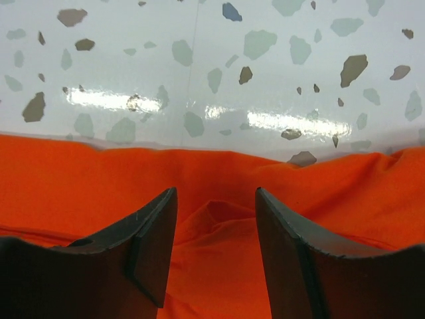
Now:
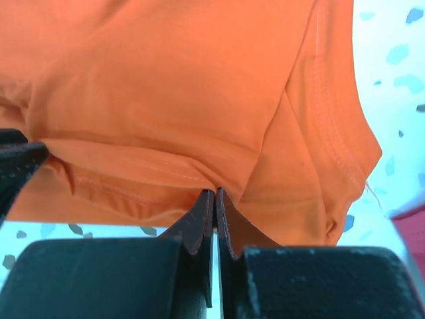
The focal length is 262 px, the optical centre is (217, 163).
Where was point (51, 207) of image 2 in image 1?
out of view
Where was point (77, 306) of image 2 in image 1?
on the gripper
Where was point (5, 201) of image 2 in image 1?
moved
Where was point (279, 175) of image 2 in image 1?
out of view
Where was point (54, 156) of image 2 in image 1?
out of view
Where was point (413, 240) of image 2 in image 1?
out of view
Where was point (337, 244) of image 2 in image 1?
on the gripper
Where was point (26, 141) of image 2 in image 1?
out of view
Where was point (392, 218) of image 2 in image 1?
out of view
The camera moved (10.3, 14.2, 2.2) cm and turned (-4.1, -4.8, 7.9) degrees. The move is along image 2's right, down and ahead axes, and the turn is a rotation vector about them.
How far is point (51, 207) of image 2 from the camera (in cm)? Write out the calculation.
Same point in image 1: out of view, so can't triangulate
Depth by eye ≈ 20.2 cm
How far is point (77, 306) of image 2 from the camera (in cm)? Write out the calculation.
Same point in image 1: it moves with the camera, so can't triangulate
Depth by eye ≈ 2.9 cm
